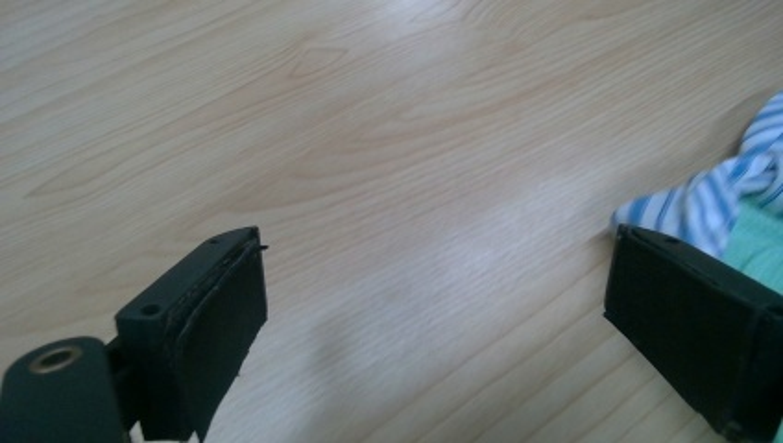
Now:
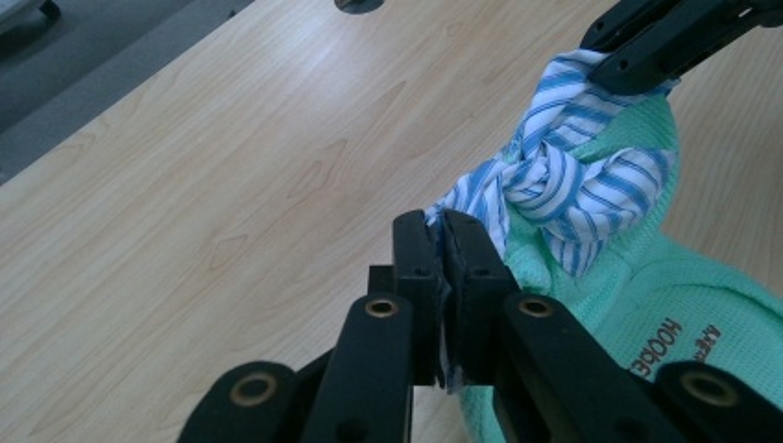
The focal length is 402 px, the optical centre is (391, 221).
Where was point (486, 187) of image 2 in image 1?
moved
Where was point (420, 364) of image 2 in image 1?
on the gripper
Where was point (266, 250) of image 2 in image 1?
[369, 73]
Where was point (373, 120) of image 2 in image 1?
out of view
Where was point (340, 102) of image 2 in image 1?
out of view
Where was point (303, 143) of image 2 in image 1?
out of view
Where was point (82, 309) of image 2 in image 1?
[124, 77]
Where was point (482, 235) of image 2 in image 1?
on the gripper
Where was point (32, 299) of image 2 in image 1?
[71, 51]
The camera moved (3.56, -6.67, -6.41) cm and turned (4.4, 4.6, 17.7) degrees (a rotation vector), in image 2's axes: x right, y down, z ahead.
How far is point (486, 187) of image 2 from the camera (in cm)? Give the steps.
Same point in image 1: it moved, so can't triangulate
Depth by eye: about 10.1 cm
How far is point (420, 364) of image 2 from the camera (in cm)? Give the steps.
Same point in image 1: it moves with the camera, so can't triangulate
Depth by eye: about 8.0 cm
